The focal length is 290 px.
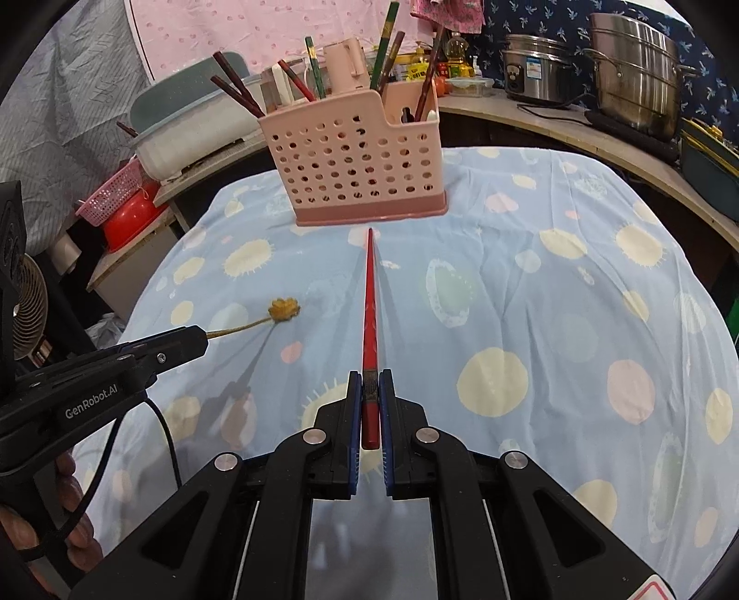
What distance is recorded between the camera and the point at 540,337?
0.575 feet

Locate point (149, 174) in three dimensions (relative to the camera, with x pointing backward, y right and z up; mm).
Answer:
(-548, -617, 378)

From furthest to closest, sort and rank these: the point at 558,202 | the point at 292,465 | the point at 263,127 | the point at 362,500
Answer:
the point at 558,202 → the point at 263,127 → the point at 362,500 → the point at 292,465

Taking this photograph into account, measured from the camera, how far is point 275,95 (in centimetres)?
69.9

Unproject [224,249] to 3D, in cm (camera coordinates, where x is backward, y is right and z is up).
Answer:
(-34.4, -19.7, 8.2)

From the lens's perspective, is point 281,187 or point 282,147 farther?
point 281,187

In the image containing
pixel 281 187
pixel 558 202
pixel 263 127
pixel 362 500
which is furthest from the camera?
pixel 281 187

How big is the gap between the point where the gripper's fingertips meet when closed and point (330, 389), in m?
0.065

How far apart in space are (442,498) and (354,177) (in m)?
0.291

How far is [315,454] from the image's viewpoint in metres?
0.070

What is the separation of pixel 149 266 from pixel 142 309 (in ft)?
1.515

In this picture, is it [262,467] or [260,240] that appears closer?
[262,467]

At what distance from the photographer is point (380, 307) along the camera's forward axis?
22.5 cm

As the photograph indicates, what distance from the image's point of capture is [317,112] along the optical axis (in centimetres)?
22.4

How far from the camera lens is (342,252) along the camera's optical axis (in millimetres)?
283

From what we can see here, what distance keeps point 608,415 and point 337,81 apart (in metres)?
1.131

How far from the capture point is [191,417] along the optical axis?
0.609ft

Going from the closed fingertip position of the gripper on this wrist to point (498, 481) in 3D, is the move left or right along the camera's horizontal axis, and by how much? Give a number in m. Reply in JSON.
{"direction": "right", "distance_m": 0.033}

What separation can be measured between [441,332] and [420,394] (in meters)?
0.050

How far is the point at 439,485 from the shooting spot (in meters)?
0.058

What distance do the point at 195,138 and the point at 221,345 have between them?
675 mm

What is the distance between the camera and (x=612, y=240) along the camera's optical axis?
0.712 ft

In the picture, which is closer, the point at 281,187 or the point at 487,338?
the point at 487,338

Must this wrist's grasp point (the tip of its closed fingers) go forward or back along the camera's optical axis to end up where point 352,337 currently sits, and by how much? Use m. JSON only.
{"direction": "forward", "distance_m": 0.081}

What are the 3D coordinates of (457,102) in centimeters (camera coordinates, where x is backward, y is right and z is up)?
(-67.4, 26.2, 63.2)

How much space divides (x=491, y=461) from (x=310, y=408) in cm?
13.4

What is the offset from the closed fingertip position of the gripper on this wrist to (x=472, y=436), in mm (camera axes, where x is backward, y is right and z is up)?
(-17, 57, -36)
